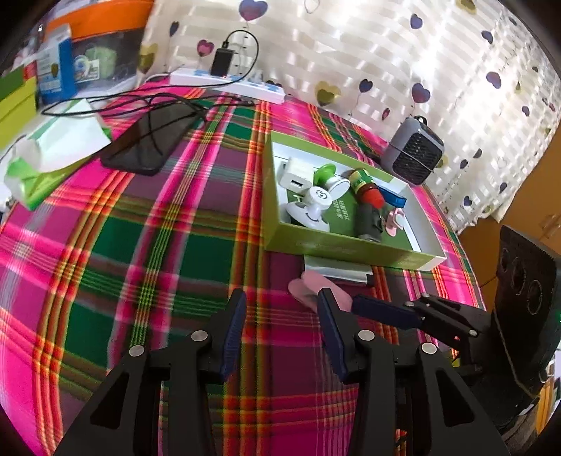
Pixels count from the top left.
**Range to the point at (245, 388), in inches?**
about 4 inches

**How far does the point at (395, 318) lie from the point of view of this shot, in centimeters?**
about 14 centimeters

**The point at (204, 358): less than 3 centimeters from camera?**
no

